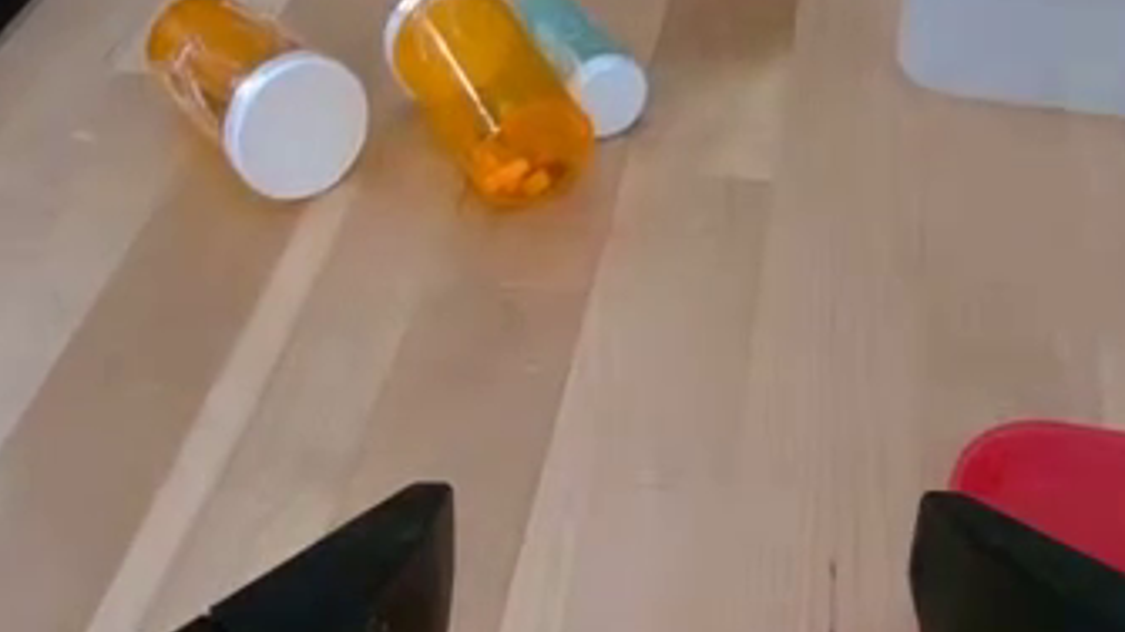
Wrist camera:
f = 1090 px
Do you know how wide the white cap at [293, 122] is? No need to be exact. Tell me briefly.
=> About 2 in.
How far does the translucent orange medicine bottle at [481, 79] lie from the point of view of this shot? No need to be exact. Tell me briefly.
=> I'd estimate 13 in.
